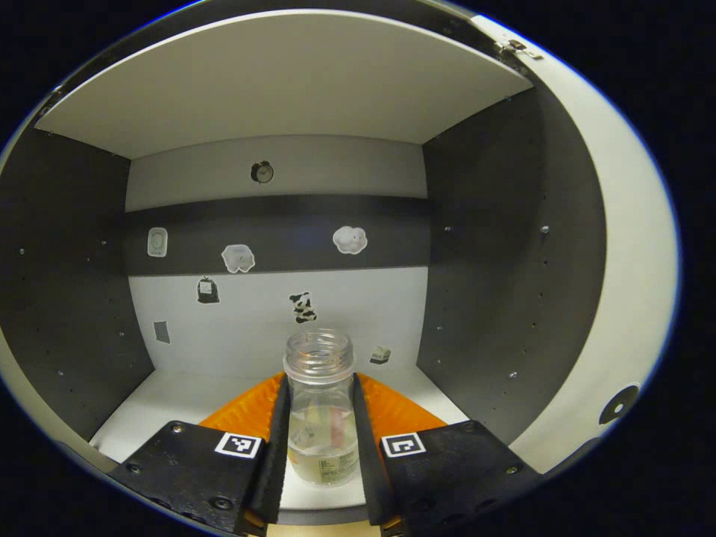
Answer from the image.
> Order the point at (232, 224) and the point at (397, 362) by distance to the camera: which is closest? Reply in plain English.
Weighing the point at (232, 224) against the point at (397, 362) for camera distance, the nearer is the point at (232, 224).
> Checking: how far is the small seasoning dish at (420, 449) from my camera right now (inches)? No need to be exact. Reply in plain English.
The camera can't see the small seasoning dish from here.
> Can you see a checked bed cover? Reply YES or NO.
NO
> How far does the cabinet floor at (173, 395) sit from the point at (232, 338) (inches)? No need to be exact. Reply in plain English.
A straight line from the point at (232, 338) to the cabinet floor at (173, 395) would be 6 inches long.
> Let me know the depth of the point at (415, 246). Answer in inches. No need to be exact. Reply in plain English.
The scene depth at the point at (415, 246) is 13 inches.
